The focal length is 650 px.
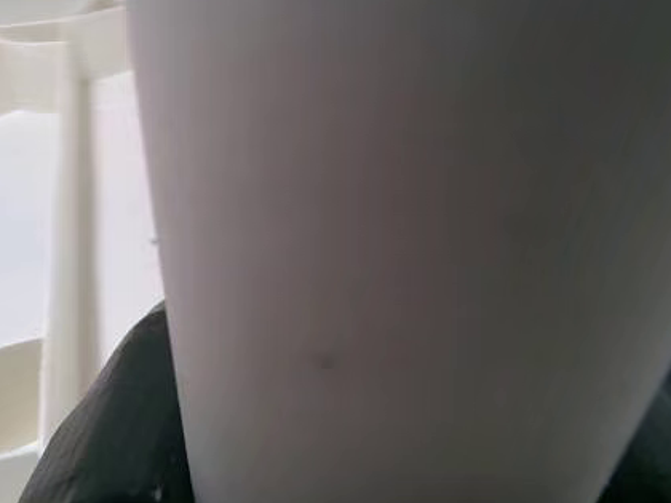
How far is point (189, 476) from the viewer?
0.198ft

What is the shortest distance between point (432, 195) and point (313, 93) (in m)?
0.01

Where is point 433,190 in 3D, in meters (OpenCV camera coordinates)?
(0.007, -0.004, 0.048)

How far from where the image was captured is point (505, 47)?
0.04 metres

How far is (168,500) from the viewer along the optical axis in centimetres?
5.7

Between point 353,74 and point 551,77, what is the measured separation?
13 mm

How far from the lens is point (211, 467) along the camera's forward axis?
0.06 m

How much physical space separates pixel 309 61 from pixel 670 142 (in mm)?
26

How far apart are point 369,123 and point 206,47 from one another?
1.3cm

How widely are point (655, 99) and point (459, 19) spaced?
15 millimetres

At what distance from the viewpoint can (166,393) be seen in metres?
0.06

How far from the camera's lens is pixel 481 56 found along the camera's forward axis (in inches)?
1.72

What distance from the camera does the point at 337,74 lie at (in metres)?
0.05

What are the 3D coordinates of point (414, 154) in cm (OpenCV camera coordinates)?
(0.6, -0.7, 4.7)

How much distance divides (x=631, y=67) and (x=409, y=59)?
1.5 cm

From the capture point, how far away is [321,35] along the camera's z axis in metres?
0.04

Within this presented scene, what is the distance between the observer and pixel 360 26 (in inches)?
1.73

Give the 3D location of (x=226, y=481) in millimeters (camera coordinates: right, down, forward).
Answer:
(-10, 21, 58)
